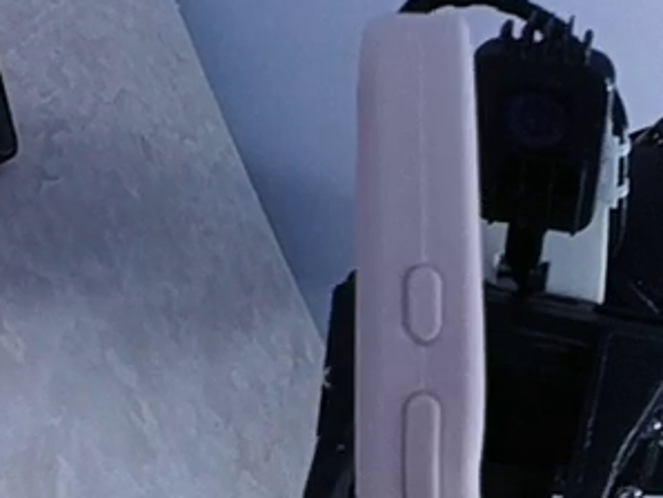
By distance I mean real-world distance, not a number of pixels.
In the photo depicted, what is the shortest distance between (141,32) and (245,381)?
0.291 m

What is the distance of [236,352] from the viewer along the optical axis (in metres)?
0.528

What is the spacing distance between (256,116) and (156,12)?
0.552 ft

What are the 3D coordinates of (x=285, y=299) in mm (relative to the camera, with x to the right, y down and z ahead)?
(-38, 42, 661)

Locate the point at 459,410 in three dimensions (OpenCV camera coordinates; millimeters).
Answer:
(11, 14, 68)

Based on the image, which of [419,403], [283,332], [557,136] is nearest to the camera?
[419,403]

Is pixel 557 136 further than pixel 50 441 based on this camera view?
No

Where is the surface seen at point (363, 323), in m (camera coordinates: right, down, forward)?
(0.003, 0.007, 0.072)

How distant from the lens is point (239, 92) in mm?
794

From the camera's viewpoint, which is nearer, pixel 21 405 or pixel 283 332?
pixel 21 405

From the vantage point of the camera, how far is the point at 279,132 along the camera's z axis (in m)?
0.783

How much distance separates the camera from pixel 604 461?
0.185m

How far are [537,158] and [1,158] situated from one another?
271mm

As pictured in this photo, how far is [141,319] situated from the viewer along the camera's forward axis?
0.434 meters

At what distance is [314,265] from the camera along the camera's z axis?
77.8 centimetres

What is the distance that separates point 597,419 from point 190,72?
22.16 inches

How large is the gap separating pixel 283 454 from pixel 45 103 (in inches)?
10.75

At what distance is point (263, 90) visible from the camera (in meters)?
0.786

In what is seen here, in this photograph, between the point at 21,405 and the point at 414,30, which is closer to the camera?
the point at 414,30

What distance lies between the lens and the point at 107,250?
1.424ft

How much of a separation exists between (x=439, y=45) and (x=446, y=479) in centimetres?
4.1

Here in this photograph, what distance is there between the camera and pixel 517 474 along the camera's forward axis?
0.694 ft

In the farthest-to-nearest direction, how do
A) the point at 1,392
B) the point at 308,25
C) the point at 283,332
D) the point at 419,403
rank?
the point at 308,25 → the point at 283,332 → the point at 1,392 → the point at 419,403
